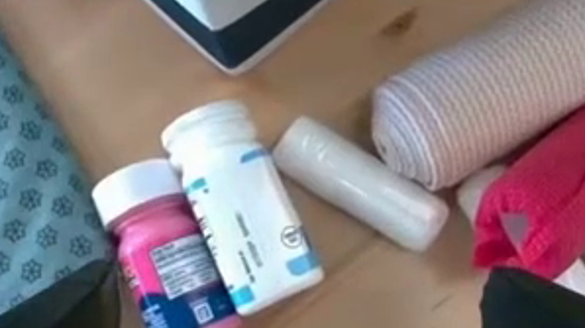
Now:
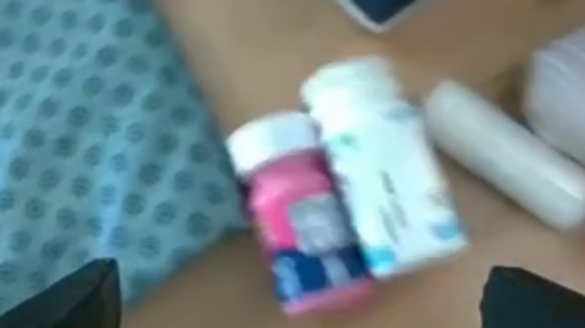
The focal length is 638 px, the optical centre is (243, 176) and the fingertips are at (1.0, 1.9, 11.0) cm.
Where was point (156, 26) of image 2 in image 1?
[15, 81]
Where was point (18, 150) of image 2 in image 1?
out of view
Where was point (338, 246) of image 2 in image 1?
[204, 288]
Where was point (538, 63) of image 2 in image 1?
[379, 97]
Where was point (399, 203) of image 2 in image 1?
[255, 243]
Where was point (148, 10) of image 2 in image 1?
[7, 66]
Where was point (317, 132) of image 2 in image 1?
[178, 177]
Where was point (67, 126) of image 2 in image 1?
out of view
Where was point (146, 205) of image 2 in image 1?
[12, 263]
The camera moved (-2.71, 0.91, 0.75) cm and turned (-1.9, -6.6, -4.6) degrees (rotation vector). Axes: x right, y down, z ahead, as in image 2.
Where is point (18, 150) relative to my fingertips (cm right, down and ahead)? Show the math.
In image 1: out of view, so can't triangulate
Depth by eye ≈ 28.9 cm
Right of the camera = (x - centre x) · depth / focal length = (18 - 243) · 28.9 / 638 = -10.2 cm
Down from the camera = (y - centre y) · depth / focal length = (150 - 176) · 28.9 / 638 = -1.2 cm
From the fingertips = (right, down, depth) - fingertips = (-10.2, -1.2, 28.9) - (1.0, 1.9, 11.0) = (-11.2, -3.1, 17.9) cm
Would the fingertips close on that exact spot? no
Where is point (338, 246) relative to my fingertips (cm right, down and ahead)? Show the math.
In image 1: (204, 288)
Lens distortion: small
With the camera's turn undone = (204, 288) rotated by (1.9, 6.6, 4.6) degrees = (270, 266)
Disparity in x = 270 - 338 = -68 px
Pixels from centre = 270 - 243 = 27 px
Depth = (focal length · move right - pixels from centre · move ahead) / disparity = (638 · (-2.71) - 27 · 0.75) / (-68) = (-1728.98 - 20.25) / (-68) = -1749.23 / (-68) = 25.7 cm
Right of the camera = (x - centre x) · depth / focal length = (338 - 243) · 25.7 / 638 = 3.8 cm
Down from the camera = (y - centre y) · depth / focal length = (246 - 176) · 25.7 / 638 = 2.8 cm
From the fingertips = (right, down, depth) - fingertips = (3.8, 2.8, 25.7) - (1.0, 1.9, 11.0) = (2.8, 0.9, 14.7) cm
Would the fingertips close on that exact spot? no
